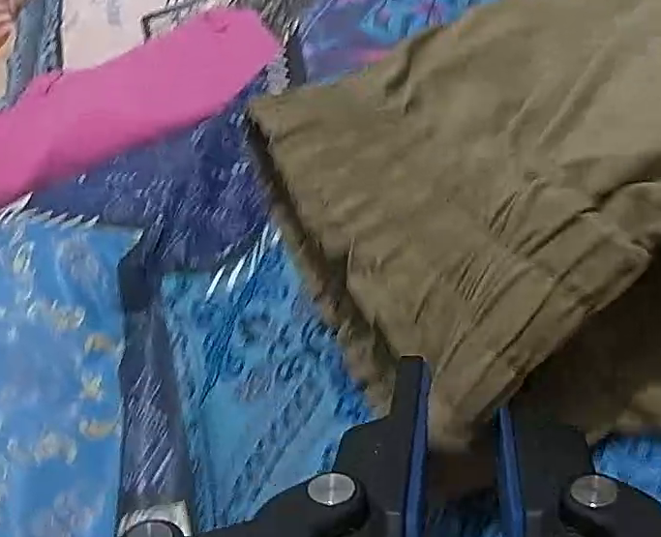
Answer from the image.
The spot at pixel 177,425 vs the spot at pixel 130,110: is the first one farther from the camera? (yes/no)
no
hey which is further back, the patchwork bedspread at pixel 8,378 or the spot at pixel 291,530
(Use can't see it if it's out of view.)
It's the patchwork bedspread at pixel 8,378.
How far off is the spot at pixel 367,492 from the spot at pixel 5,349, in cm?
It's about 24.2 cm.
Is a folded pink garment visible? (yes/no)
yes
